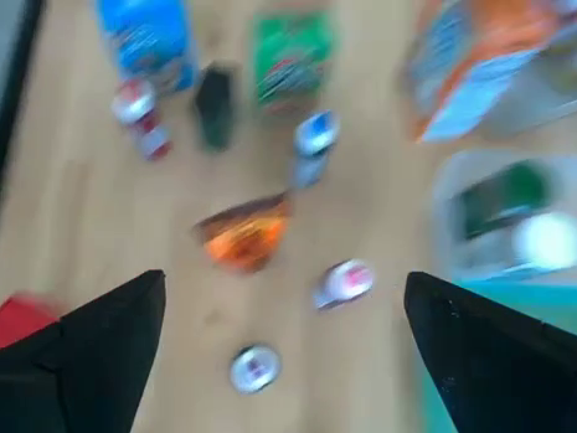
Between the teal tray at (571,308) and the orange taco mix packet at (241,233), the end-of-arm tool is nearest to the orange taco mix packet.
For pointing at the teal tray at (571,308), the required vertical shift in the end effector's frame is down.
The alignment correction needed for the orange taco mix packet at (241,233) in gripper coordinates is 0.020 m left and 0.075 m down.
